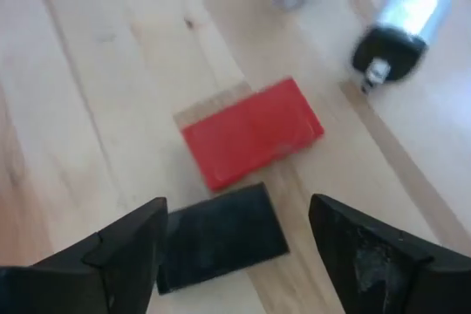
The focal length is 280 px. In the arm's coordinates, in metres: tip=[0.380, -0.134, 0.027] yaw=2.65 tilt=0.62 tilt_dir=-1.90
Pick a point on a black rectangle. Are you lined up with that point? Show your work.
Black rectangle: pixel (225, 236)
Where the gripper would land, going straight down: (244, 213)
Error right in the picture ≈ -0.009 m
Error up in the picture ≈ -0.011 m
Picture right, in the arm's axes = (cos(yaw), sin(yaw)) = (cos(2.65), sin(2.65)) = (-0.882, 0.472)
Picture up, in the arm's axes = (-sin(yaw), cos(yaw)) = (-0.472, -0.882)
Move = error right × picture right + error up × picture up = -0.009 × (-0.882, 0.472) + (-0.011) × (-0.472, -0.882) = (0.013, 0.005) m
New position = tip + move = (0.380, -0.134) + (0.013, 0.005) = (0.393, -0.129) m
Length of the move = √(0.013² + 0.005²) = 0.014 m
Lined up (within 0.02 m)? 0.014 < 0.02, so yes
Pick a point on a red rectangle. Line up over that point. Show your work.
Red rectangle: pixel (268, 126)
Where the gripper would land, going straight down: (244, 213)
Error right in the picture ≈ 0.012 m
Error up in the picture ≈ 0.041 m
Picture right, in the arm's axes = (cos(yaw), sin(yaw)) = (cos(2.65), sin(2.65)) = (-0.882, 0.472)
Picture up, in the arm's axes = (-sin(yaw), cos(yaw)) = (-0.472, -0.882)
Move = error right × picture right + error up × picture up = 0.012 × (-0.882, 0.472) + 0.041 × (-0.472, -0.882) = (-0.030, -0.030) m
New position = tip + move = (0.380, -0.134) + (-0.030, -0.030) = (0.350, -0.164) m
Length of the move = √((-0.030)² + (-0.030)²) = 0.042 m
Already lined up (within 0.02 m)? 0.042 ≥ 0.02, so no
